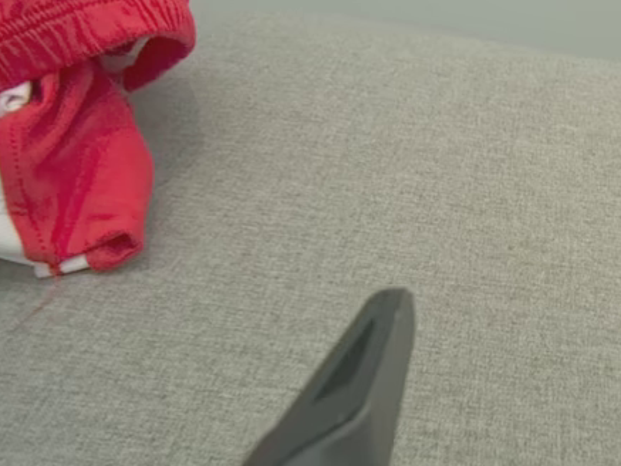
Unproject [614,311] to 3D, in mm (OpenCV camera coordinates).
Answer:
(103, 27, 221)

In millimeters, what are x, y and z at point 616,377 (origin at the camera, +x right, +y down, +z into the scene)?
(94, 45, 200)

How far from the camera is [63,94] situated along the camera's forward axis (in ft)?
0.837

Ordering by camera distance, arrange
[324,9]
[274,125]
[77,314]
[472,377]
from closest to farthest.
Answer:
[472,377] < [77,314] < [274,125] < [324,9]

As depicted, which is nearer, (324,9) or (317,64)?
(317,64)

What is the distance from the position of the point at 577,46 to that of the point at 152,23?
556 mm

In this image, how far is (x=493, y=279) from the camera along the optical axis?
23.8 cm

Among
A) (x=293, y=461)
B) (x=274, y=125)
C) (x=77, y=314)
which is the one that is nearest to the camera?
(x=293, y=461)

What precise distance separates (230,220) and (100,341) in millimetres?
64

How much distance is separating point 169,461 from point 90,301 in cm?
6.8

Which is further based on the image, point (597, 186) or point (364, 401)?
point (597, 186)

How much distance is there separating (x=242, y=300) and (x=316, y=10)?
574 mm

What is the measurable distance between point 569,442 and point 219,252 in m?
0.137

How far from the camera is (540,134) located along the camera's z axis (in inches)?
12.30

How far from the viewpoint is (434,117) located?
0.328 metres

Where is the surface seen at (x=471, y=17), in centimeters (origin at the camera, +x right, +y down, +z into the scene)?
(16.4, -22.5, 71.1)

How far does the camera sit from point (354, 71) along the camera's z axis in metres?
0.369

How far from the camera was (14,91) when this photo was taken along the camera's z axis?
0.810ft

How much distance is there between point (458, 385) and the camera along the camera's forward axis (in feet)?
0.674

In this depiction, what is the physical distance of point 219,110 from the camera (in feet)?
1.114

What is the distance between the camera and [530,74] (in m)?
0.371

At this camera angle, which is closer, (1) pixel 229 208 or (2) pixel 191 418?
(2) pixel 191 418

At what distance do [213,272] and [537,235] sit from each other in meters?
0.116
